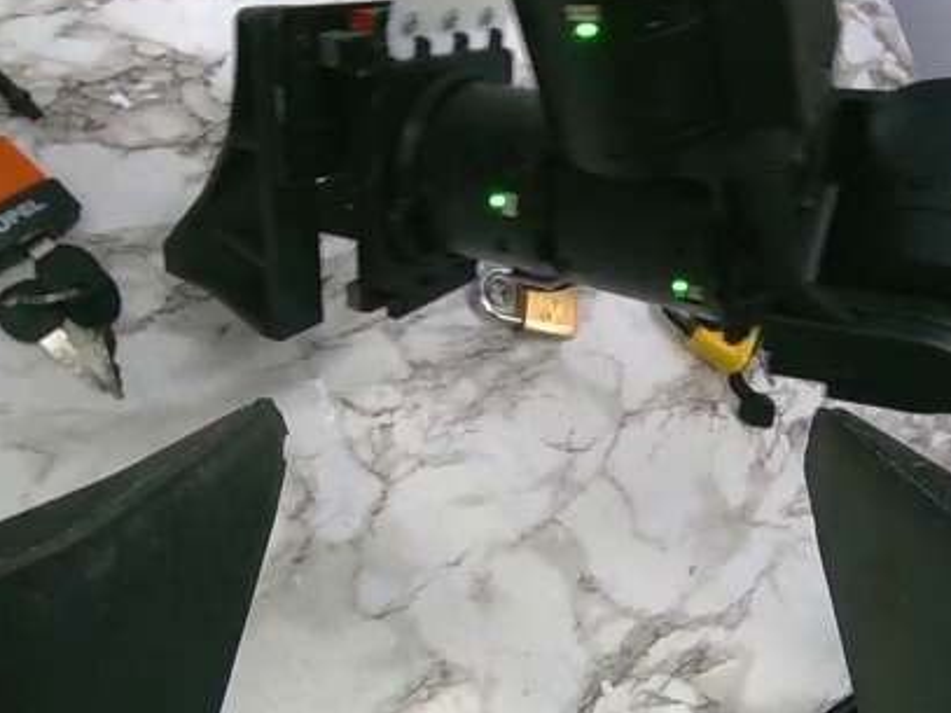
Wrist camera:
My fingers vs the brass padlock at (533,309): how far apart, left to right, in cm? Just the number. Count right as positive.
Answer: -1.9
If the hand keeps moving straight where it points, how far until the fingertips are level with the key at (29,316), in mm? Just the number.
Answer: 144
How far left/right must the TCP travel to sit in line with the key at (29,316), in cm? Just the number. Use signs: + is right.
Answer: -20.9
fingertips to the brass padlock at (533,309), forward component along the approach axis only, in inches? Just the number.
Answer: 9.1
